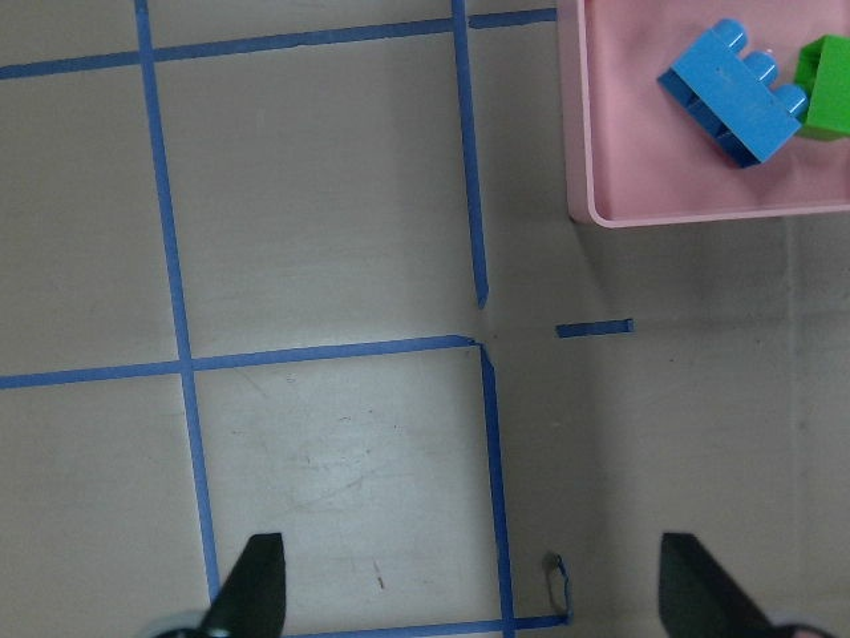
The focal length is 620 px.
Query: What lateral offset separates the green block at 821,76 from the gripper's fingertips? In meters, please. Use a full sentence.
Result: Seen from the wrist camera, the green block at 821,76 is offset from the fingertips by 0.259 m right.
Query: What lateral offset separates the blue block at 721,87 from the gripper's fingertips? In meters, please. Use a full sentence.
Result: Seen from the wrist camera, the blue block at 721,87 is offset from the fingertips by 0.190 m right.
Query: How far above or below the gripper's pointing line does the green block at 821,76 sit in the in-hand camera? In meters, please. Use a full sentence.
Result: In the wrist camera image, the vertical offset of the green block at 821,76 from the gripper's pointing line is 0.197 m up.
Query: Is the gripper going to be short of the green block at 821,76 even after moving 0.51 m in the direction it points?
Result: No.
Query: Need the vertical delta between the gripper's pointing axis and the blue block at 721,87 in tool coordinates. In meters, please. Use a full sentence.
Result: In the tool frame, the up-or-down offset from the tool line to the blue block at 721,87 is 0.189 m up.
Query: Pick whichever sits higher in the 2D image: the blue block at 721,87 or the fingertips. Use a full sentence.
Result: In the 2D image, the blue block at 721,87 appears higher than the fingertips.
